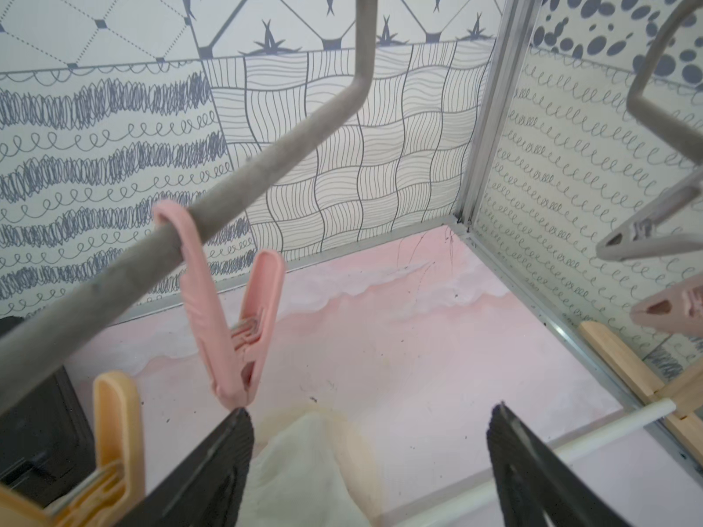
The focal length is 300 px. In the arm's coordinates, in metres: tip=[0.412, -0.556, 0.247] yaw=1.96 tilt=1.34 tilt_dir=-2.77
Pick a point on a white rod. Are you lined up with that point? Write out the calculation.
White rod: pixel (456, 507)
Where the gripper would land if lowered straight down: below the picture
Offset right in the picture: about 0.084 m
Offset up in the picture: about 0.025 m
Picture right, in the arm's axes = (cos(yaw), sin(yaw)) = (cos(1.96), sin(1.96)) = (-0.379, 0.925)
Picture up, in the arm's axes = (-sin(yaw), cos(yaw)) = (-0.925, -0.379)
Move = offset right * picture right + offset up * picture up = 0.084 * (-0.379, 0.925) + 0.025 * (-0.925, -0.379) = (-0.055, 0.068) m
Target = tip + move = (0.412, -0.556) + (-0.055, 0.068) = (0.357, -0.488) m
Length of the move = sqrt((-0.055)^2 + 0.068^2) = 0.087 m
Lined up (within 0.02 m)? 0.087 >= 0.02, so no
